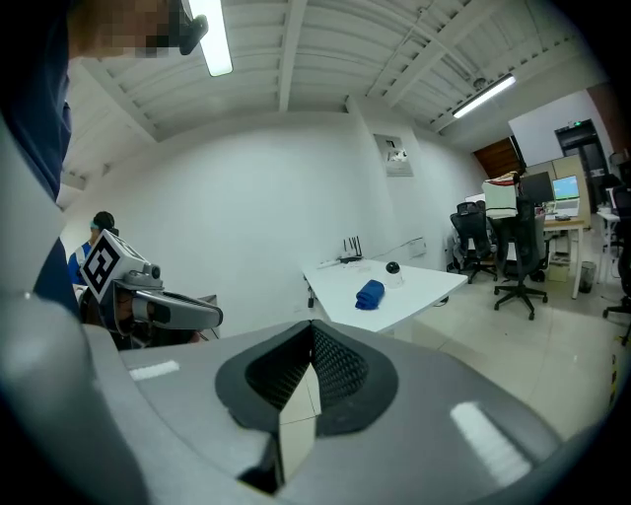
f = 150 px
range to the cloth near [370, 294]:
1.6 ft.
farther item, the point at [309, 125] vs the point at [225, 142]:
The point at [309, 125].
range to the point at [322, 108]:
5.2 ft.
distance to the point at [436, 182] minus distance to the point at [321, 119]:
1.3 ft.
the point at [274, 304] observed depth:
4.7 ft.
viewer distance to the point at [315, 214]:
5.0 ft.
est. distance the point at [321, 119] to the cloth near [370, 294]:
6.9 ft.
